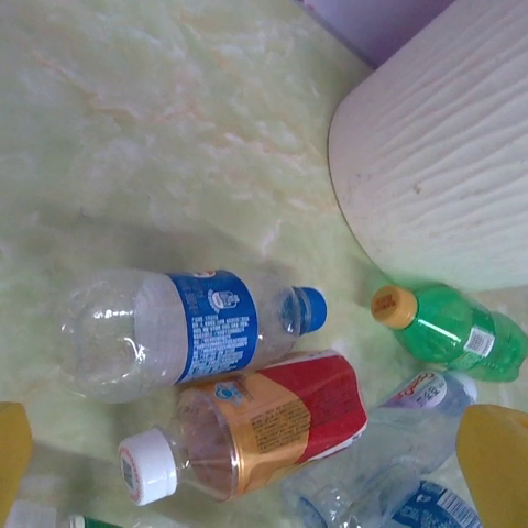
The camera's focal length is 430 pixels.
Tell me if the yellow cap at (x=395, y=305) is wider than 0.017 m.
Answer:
yes
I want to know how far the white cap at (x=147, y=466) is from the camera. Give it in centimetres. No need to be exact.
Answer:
19 cm
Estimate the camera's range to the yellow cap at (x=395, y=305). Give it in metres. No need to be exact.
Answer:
0.31 m
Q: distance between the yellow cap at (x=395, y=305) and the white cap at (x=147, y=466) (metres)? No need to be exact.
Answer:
0.21 m
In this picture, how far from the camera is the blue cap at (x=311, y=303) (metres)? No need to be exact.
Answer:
0.27 m
